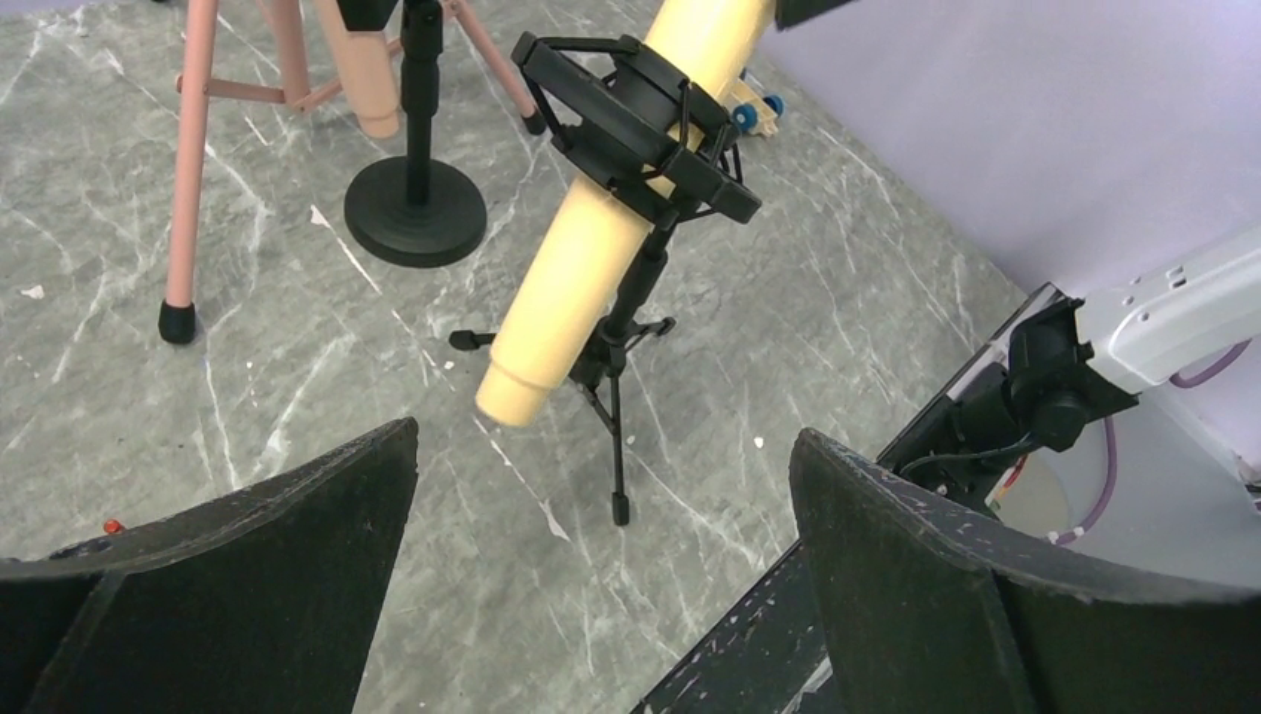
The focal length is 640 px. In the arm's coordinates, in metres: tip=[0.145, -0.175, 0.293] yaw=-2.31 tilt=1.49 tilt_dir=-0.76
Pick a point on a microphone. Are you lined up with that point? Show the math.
Microphone: at (707, 30)
Going straight down, the gripper lands at: (466, 650)
Gap right in the image ≈ 0.019 m
Gap up in the image ≈ 0.129 m
Image right, in the arm's axes = (cos(yaw), sin(yaw)) = (cos(-2.31), sin(-2.31)) = (-0.674, -0.739)
Image up, in the arm's axes = (-sin(yaw), cos(yaw)) = (0.739, -0.674)
Move = gap right × image right + gap up × image up = 0.019 × (-0.674, -0.739) + 0.129 × (0.739, -0.674) = (0.083, -0.101) m
Goal = tip + move = (0.145, -0.175) + (0.083, -0.101) = (0.228, -0.276) m
Length of the move = √(0.083² + (-0.101)²) = 0.131 m
Lined up (within 0.02 m)? 0.131 ≥ 0.02, so no
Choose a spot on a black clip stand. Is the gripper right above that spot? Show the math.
Black clip stand: at (414, 201)
Going straight down, the gripper lands at: (466, 650)
Gap right in the image ≈ -0.094 m
Gap up in the image ≈ 0.315 m
Image right, in the arm's axes = (cos(yaw), sin(yaw)) = (cos(-2.31), sin(-2.31)) = (-0.674, -0.739)
Image up, in the arm's axes = (-sin(yaw), cos(yaw)) = (0.739, -0.674)
Move = gap right × image right + gap up × image up = -0.094 × (-0.674, -0.739) + 0.315 × (0.739, -0.674) = (0.296, -0.143) m
Goal = tip + move = (0.145, -0.175) + (0.296, -0.143) = (0.441, -0.318) m
Length of the move = √(0.296² + (-0.143)²) = 0.329 m
Lined up (within 0.02 m)? 0.329 ≥ 0.02, so no
